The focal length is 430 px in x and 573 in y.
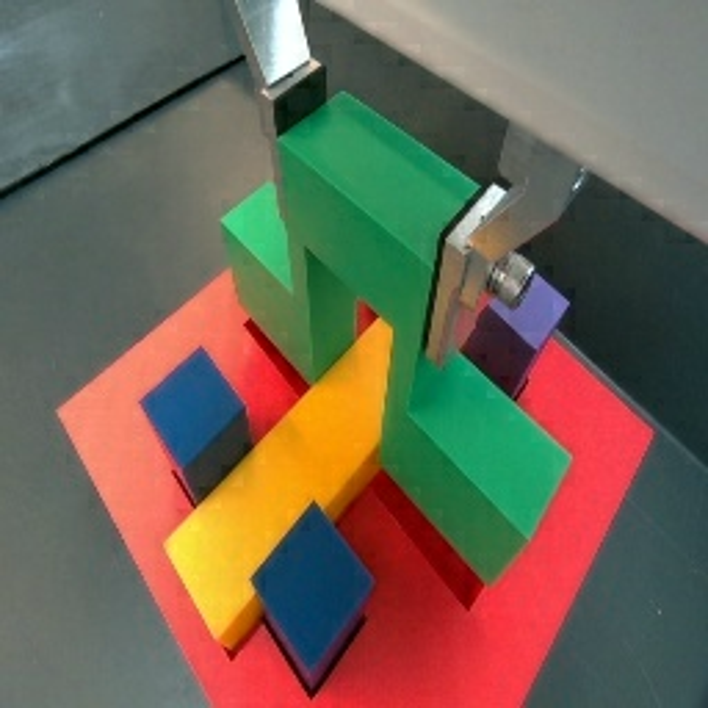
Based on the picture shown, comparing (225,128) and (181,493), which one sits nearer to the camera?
(181,493)

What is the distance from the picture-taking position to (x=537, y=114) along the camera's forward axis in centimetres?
6.9

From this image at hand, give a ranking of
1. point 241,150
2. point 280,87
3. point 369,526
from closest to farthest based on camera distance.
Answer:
point 280,87
point 369,526
point 241,150

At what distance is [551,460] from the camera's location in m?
0.148

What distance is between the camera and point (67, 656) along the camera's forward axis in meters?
0.224

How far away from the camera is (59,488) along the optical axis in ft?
0.856

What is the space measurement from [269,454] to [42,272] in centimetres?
25.6

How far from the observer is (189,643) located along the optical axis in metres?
0.183

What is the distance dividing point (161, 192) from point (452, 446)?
0.321 metres

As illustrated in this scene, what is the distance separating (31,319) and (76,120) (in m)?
0.155

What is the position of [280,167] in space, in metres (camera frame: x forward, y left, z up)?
(0.145, 0.022, 0.047)

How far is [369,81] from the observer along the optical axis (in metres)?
0.375

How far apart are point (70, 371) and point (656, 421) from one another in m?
0.410

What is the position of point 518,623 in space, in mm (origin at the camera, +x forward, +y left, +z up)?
(192, -77, -91)

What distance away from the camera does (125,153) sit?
1.277 feet

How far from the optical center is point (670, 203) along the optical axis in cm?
6.2

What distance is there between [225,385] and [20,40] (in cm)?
35.6

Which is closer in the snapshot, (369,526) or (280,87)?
(280,87)

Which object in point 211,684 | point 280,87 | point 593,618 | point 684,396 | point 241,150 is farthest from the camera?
point 241,150

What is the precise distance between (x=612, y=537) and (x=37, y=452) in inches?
14.29

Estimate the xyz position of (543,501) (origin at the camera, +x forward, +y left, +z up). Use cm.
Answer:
(14.2, -6.5, -3.7)

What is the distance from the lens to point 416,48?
0.079m

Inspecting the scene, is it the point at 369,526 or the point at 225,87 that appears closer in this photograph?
the point at 369,526
